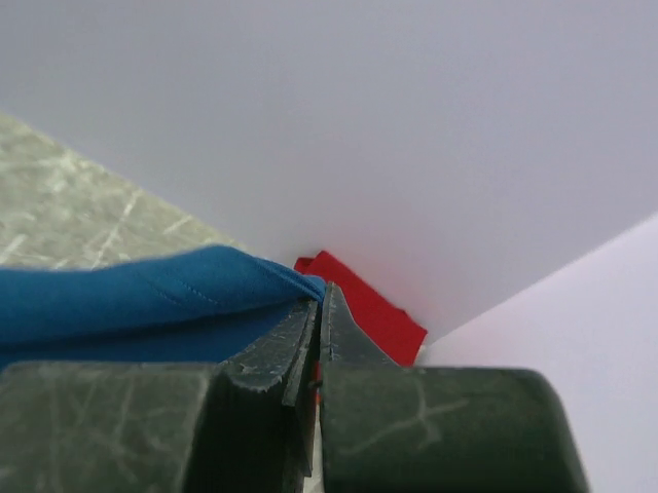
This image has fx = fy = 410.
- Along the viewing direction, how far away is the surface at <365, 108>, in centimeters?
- approx. 49.3 centimeters
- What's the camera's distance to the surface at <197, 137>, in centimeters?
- approx. 58.7 centimeters
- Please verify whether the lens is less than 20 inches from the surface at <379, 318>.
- no
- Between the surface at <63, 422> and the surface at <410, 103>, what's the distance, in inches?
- approx. 19.4 inches
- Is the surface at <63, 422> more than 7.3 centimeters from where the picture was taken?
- no
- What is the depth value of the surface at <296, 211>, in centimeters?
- approx. 64.0 centimeters
